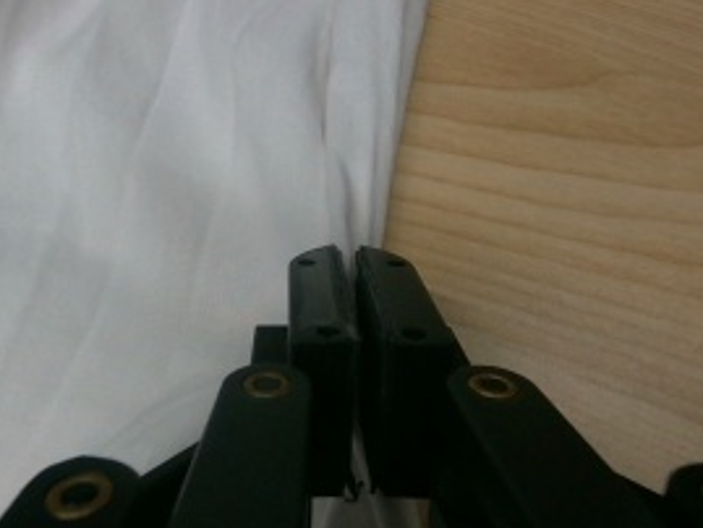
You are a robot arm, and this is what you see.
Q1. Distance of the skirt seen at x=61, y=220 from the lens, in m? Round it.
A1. 0.14

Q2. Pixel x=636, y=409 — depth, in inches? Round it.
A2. 5

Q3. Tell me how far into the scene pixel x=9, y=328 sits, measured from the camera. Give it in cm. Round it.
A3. 13

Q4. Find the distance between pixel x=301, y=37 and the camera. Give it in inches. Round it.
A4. 6

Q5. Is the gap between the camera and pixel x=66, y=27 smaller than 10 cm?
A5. No.

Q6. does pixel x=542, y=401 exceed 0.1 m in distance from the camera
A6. No.

